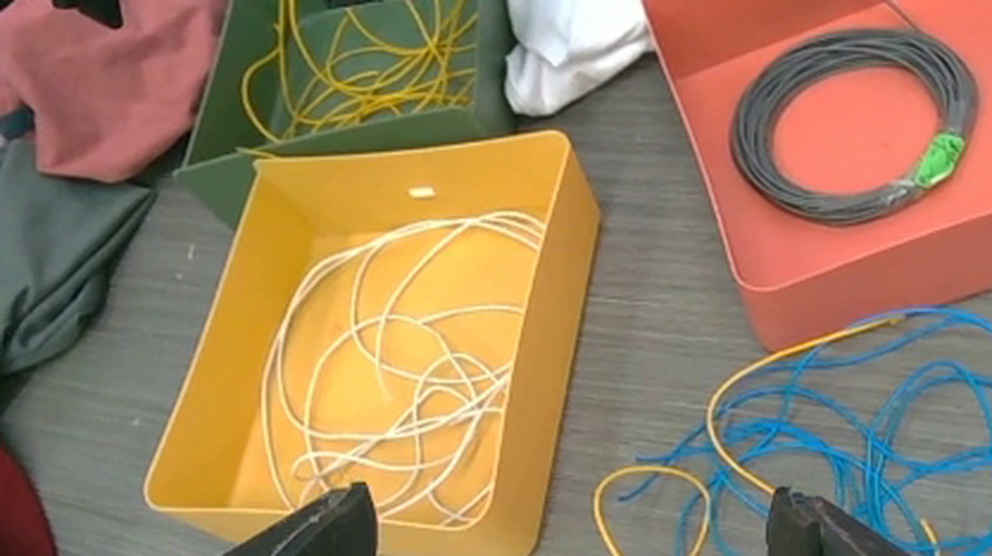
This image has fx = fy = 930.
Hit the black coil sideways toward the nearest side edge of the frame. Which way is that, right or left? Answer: right
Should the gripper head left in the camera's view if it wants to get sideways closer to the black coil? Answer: no
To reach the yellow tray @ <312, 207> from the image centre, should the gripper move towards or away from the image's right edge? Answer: away from
